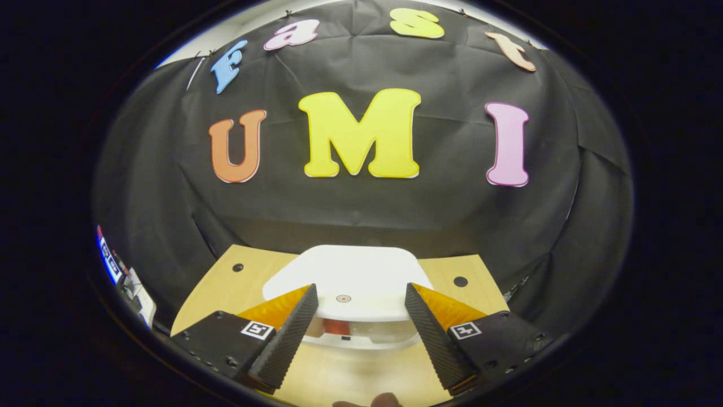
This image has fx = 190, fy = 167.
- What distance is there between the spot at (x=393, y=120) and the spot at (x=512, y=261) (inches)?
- around 31.6 inches
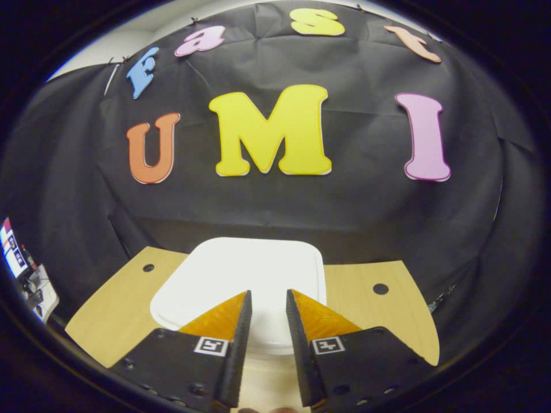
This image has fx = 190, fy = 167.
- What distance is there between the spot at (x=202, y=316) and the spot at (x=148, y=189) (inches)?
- around 28.0 inches
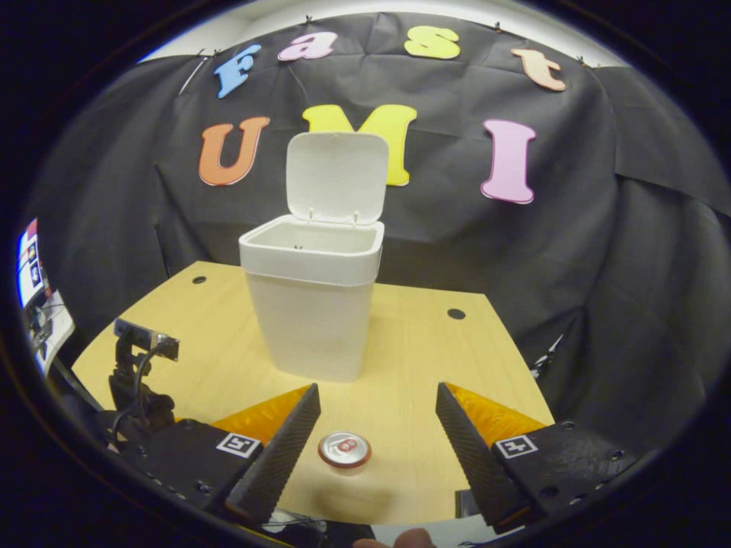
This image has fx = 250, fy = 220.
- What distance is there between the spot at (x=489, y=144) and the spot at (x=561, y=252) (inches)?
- around 17.7 inches
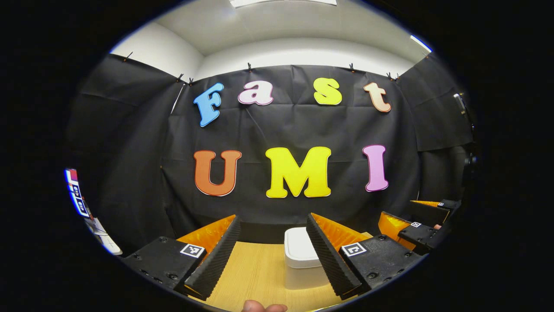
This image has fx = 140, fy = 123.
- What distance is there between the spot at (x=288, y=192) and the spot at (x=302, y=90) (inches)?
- around 26.9 inches
